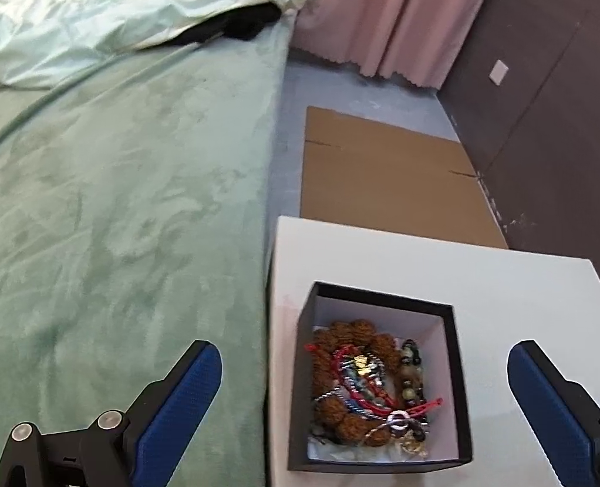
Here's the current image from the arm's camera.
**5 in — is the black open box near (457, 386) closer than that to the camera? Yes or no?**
No.

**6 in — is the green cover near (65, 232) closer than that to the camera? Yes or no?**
No.

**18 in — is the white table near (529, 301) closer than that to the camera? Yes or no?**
Yes.

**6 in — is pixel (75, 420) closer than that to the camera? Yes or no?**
No.

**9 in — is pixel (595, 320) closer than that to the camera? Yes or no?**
No.

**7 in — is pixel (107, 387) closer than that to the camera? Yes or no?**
No.

